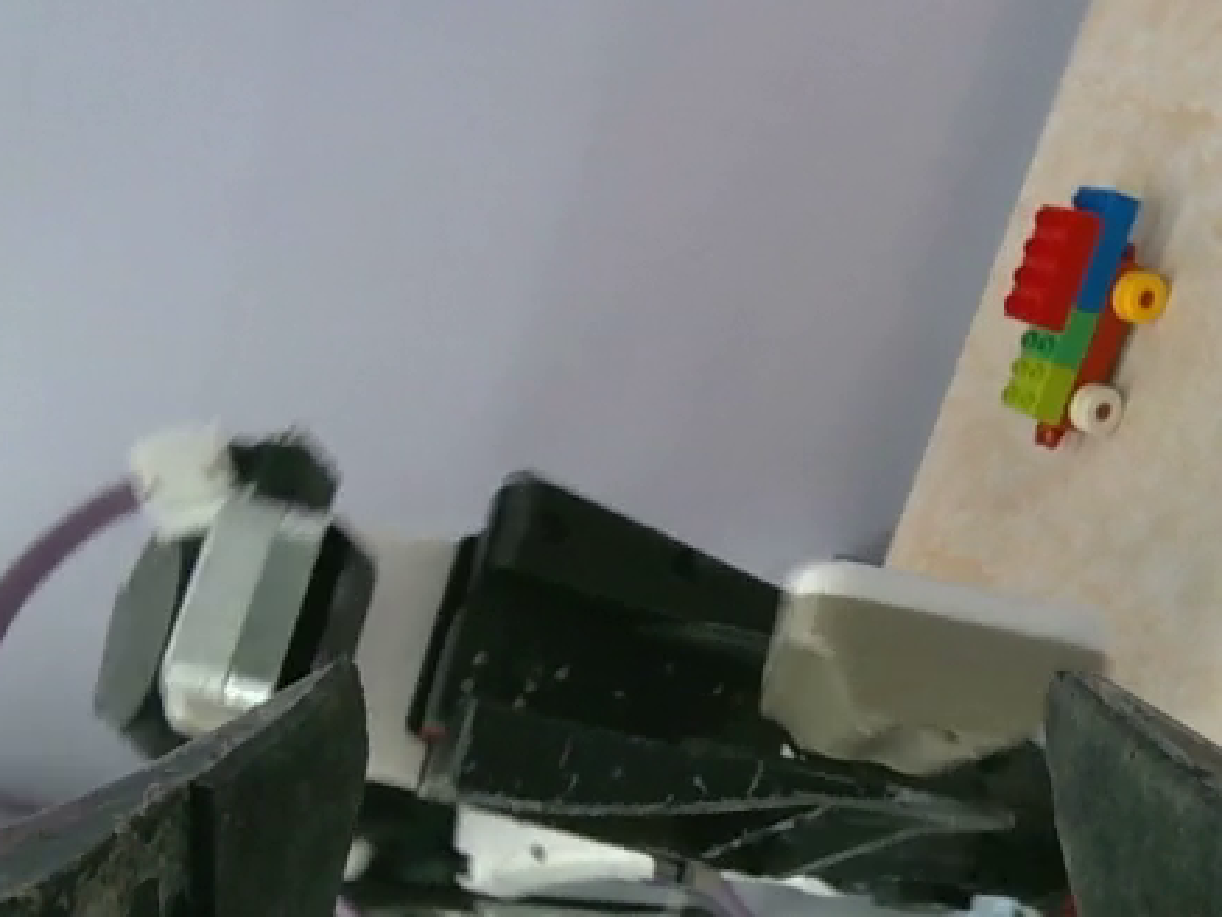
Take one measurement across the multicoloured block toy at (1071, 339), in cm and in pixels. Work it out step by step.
Actual span ≈ 13.9 cm
Edge pixels: (1036, 441), (1123, 196)
Span in the image = √((1123 - 1036)² + (441 - 196)²) = 260 px
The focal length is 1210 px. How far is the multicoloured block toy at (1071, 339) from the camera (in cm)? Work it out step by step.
Depth = focal length · actual span / span in the image = 1210 · 13.9 / 260 = 64.7 cm
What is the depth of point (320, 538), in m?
0.242
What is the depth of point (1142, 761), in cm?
11.5
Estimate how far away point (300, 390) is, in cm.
73.1
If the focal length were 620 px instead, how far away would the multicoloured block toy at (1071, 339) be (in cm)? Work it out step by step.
Depth = focal length · actual span / span in the image = 620 · 13.9 / 260 = 33.1 cm
